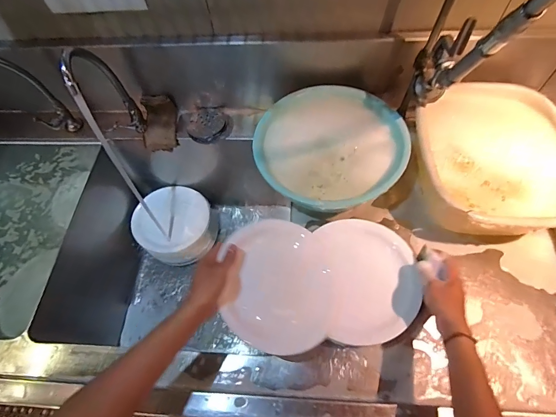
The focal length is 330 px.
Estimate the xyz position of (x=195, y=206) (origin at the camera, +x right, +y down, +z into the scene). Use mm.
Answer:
(-263, -7, 1040)

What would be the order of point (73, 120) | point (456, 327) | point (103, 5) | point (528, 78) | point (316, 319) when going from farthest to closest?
point (73, 120) → point (528, 78) → point (103, 5) → point (316, 319) → point (456, 327)

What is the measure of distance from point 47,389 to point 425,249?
28.36 inches

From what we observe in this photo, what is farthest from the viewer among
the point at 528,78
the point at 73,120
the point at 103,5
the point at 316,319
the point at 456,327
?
the point at 73,120

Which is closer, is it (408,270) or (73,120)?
(408,270)

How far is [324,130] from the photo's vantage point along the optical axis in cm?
74.0

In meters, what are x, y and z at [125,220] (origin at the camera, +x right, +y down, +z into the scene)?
(-0.460, 0.036, 0.984)

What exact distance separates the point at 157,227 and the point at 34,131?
0.544 meters

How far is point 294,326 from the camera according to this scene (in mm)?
529

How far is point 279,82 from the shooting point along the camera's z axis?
88.0 centimetres

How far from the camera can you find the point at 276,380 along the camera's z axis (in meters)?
0.580

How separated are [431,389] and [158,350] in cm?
44.7

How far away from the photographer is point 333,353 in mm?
592

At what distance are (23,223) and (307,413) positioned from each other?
78.7 cm

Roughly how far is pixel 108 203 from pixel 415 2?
897 mm

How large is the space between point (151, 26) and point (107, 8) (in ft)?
0.312

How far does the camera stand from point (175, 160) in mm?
1054

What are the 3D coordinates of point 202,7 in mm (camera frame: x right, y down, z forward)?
(-161, -425, 690)

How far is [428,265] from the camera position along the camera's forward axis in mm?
560

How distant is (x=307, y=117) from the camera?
29.42 inches

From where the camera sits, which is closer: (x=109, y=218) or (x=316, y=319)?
(x=316, y=319)

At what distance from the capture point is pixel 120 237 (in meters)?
0.959

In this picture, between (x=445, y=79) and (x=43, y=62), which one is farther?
(x=43, y=62)
